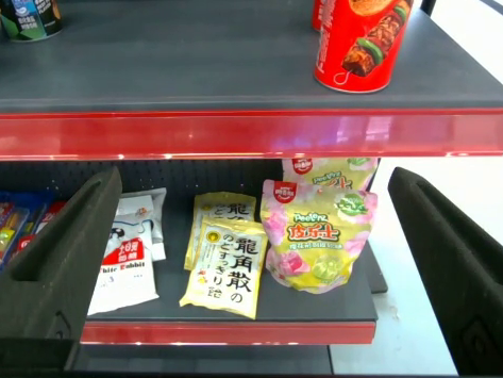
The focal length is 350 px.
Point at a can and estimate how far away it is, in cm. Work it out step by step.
Pixel: (363, 22)
Edges: (321, 37), (399, 49)
Size in the image = √((399 − 321)² + (49 − 37)²) = 79 px
Actual size ≈ 6.1 cm
Depth = focal length × actual size ÷ size in the image = 350 × 6.1 ÷ 79 = 27.0 cm
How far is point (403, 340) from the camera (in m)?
1.02
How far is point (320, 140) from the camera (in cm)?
29.4
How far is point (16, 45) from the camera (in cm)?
40.2
